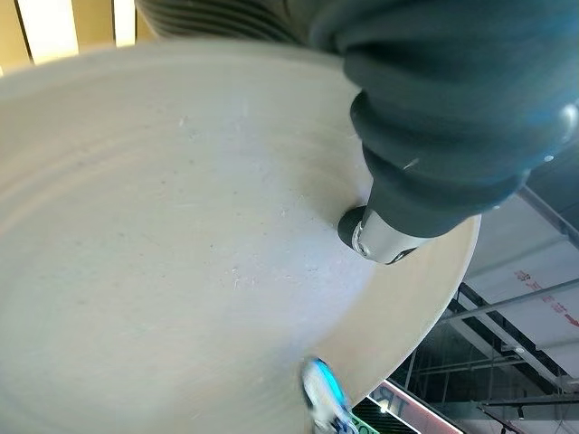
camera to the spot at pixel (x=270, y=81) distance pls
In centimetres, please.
6.3 centimeters
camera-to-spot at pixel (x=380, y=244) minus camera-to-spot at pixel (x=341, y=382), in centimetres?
-6.9 centimeters
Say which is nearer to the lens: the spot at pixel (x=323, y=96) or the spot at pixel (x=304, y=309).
The spot at pixel (x=323, y=96)
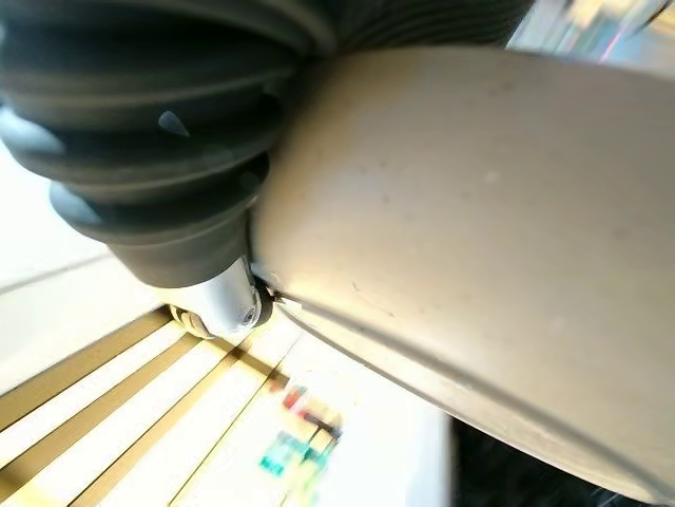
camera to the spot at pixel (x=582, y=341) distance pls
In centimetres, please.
6.8 centimeters
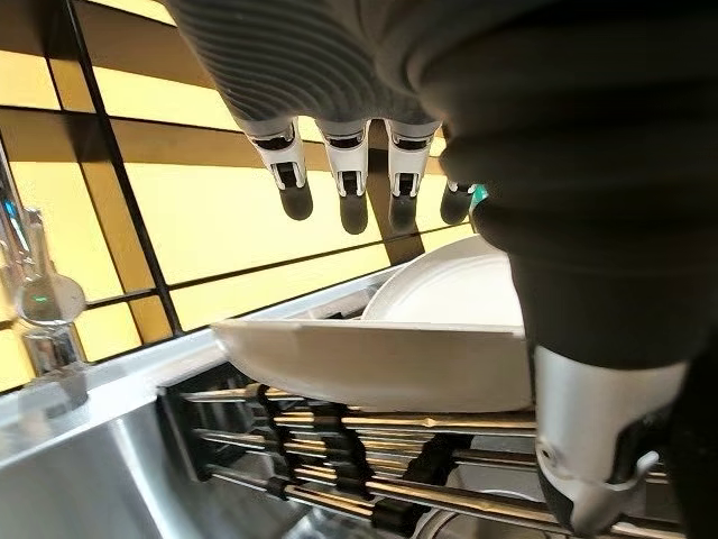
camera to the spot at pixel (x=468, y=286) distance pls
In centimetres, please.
27.1 centimeters
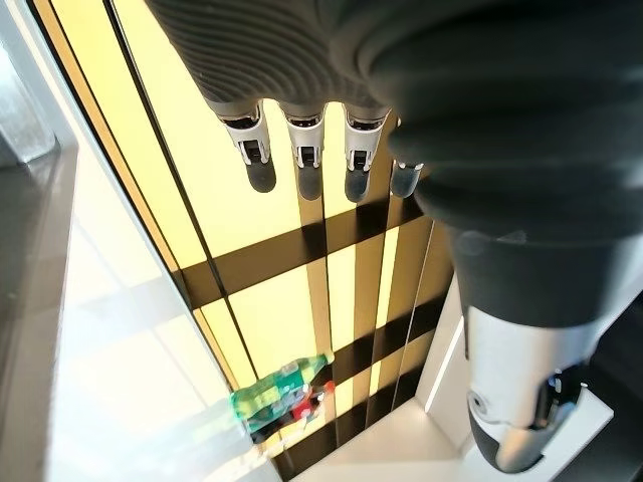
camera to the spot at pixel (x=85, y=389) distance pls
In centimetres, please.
13.4 centimeters
